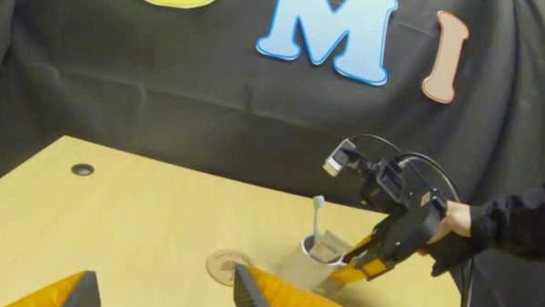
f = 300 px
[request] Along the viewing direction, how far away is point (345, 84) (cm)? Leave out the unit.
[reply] 82.8
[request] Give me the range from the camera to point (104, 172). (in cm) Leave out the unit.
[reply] 64.4
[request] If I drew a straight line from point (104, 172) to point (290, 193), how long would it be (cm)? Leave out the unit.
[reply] 54.5
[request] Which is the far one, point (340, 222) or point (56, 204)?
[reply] point (340, 222)
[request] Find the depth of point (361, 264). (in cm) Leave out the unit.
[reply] 43.0
